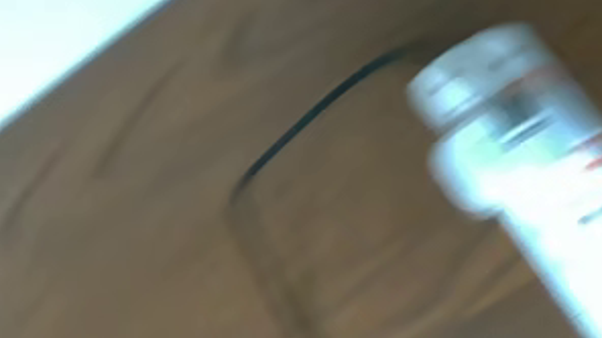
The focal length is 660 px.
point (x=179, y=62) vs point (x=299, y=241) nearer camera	Point (x=299, y=241).
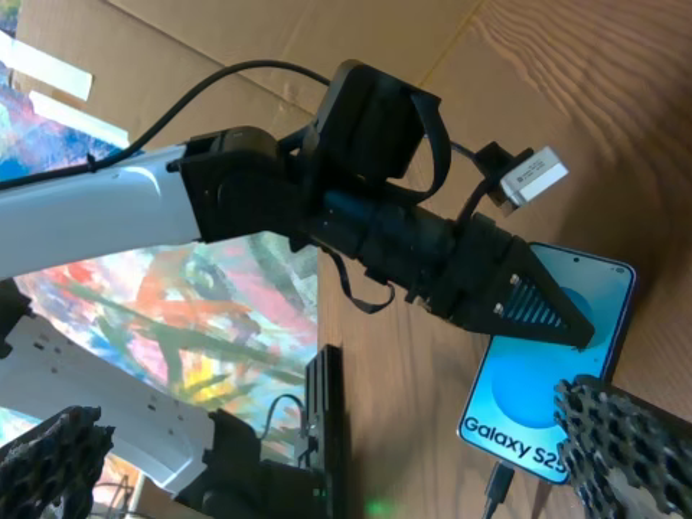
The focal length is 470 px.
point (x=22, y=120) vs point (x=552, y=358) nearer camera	Point (x=552, y=358).
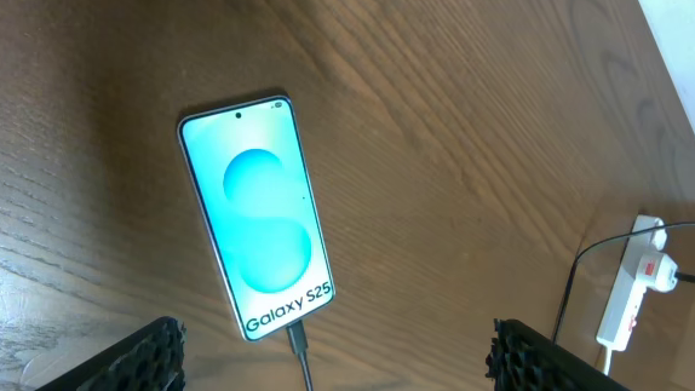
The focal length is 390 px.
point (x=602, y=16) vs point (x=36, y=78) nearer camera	Point (x=36, y=78).
